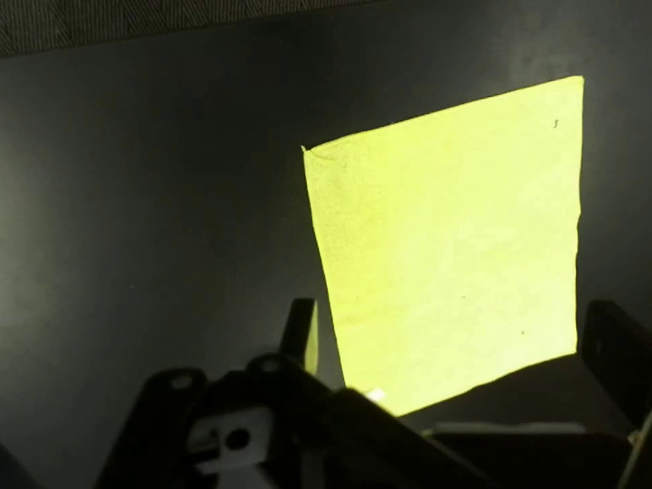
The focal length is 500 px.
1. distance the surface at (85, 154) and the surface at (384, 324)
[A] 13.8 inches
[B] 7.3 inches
[A] 13.8 inches
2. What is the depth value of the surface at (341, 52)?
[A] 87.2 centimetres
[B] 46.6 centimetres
[B] 46.6 centimetres
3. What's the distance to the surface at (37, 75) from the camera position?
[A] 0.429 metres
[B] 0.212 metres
[A] 0.429 metres
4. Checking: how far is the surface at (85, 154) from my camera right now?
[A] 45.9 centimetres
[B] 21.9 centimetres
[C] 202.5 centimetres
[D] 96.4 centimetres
[A] 45.9 centimetres
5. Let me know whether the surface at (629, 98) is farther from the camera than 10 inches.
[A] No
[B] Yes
[B] Yes
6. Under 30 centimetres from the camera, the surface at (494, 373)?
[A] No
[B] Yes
[A] No
